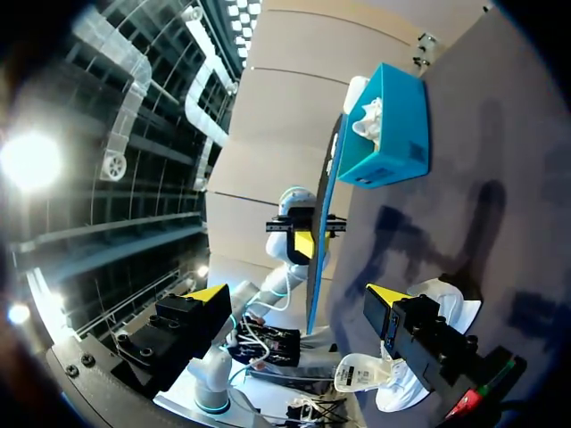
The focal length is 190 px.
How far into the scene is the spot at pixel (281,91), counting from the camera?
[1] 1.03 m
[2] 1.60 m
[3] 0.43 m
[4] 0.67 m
[2]
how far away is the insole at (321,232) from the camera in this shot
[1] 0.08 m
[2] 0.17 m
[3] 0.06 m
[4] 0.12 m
[2]
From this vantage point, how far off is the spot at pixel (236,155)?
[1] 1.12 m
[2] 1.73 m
[2]
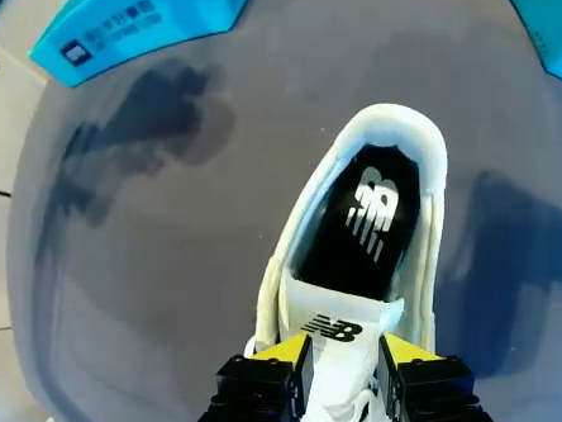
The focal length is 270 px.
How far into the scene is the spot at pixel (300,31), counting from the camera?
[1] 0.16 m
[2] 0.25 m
[2]
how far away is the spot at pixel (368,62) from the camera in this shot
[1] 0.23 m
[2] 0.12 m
[1]
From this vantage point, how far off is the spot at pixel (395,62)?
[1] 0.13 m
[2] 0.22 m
[2]
